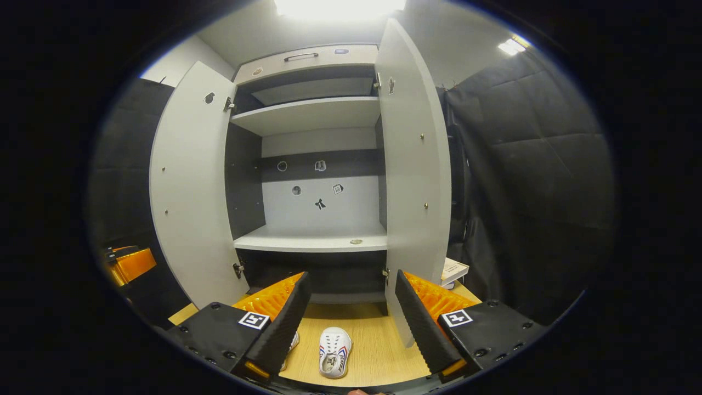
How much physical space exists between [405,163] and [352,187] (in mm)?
417

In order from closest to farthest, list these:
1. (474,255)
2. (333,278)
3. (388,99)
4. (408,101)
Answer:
1. (408,101)
2. (388,99)
3. (333,278)
4. (474,255)

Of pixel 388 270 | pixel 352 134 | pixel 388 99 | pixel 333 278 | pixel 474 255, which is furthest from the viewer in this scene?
pixel 474 255

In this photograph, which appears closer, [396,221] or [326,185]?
[396,221]

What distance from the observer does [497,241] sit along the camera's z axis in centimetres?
69.3

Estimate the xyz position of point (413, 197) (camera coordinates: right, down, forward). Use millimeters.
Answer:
(90, -7, 244)

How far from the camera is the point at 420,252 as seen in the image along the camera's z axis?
0.710 feet

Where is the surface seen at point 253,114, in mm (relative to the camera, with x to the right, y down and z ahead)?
(-316, -318, 431)

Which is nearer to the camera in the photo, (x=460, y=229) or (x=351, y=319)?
(x=351, y=319)

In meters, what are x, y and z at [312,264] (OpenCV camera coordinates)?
(-0.164, 0.294, 0.670)

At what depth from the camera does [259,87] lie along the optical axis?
0.47m

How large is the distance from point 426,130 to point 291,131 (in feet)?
2.01

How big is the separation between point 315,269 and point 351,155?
525 millimetres

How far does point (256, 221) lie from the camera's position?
0.60 metres

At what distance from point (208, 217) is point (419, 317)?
49.2 centimetres

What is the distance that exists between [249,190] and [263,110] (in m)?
0.32

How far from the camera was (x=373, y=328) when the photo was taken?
1.306 ft

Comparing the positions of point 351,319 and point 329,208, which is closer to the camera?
point 351,319

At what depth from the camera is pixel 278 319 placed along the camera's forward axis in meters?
0.07

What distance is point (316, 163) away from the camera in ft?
2.19

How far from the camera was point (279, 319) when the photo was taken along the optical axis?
7.1 cm

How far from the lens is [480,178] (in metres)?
0.83

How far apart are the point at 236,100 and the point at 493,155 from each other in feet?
3.98
